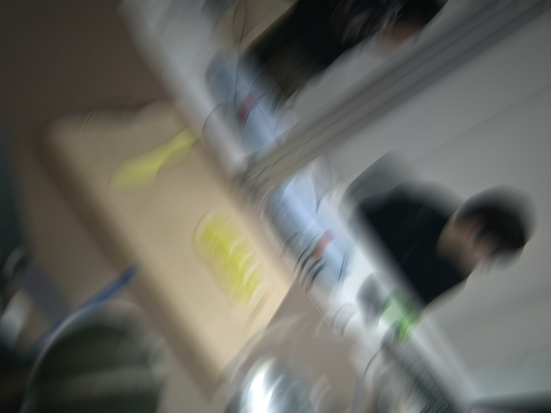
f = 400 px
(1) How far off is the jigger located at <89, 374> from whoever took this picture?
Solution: about 15cm
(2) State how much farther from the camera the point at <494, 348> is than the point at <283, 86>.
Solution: about 46cm
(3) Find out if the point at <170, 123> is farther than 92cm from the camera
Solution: no
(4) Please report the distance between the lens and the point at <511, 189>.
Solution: about 231cm
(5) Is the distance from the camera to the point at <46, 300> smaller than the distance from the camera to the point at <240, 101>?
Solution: yes
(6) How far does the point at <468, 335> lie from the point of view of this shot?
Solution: about 231cm
